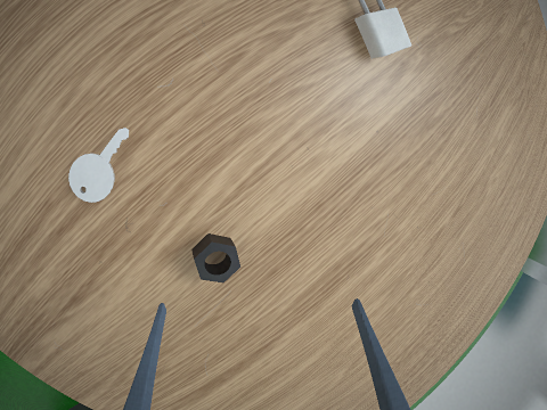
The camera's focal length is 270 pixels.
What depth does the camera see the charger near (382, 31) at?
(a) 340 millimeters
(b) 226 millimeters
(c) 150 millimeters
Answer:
c
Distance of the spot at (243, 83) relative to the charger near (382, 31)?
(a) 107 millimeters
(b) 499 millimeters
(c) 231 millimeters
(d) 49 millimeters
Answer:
a
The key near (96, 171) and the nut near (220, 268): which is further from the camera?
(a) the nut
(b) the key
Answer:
a
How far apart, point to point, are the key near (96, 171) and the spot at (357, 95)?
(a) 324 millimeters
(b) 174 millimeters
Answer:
b
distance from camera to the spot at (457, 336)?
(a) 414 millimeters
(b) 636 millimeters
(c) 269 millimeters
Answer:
a
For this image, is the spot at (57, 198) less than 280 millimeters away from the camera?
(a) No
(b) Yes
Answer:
b
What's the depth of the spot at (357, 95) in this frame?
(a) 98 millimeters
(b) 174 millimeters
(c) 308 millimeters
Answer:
b
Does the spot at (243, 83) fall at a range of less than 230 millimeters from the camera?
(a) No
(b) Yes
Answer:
b
